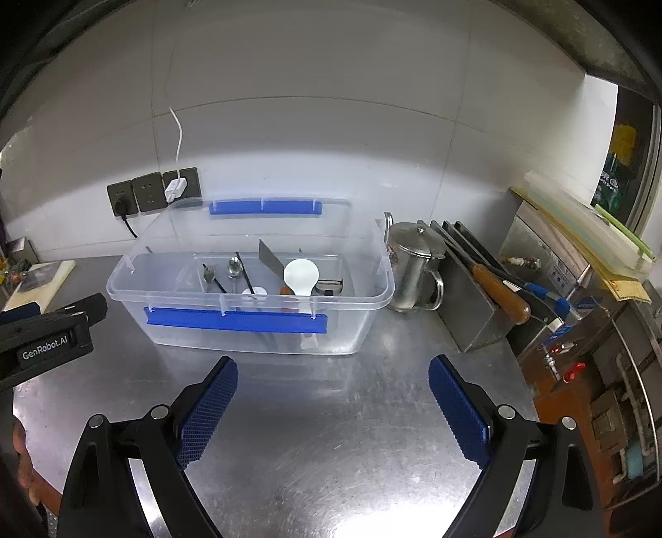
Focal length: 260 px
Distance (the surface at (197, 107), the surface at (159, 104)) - 4 inches
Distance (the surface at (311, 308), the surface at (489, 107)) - 19 inches
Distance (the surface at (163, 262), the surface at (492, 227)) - 28 inches
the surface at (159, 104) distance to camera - 12 inches
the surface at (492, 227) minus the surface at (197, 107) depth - 6 inches
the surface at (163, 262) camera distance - 17 inches
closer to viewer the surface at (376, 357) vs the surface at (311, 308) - The surface at (311, 308)
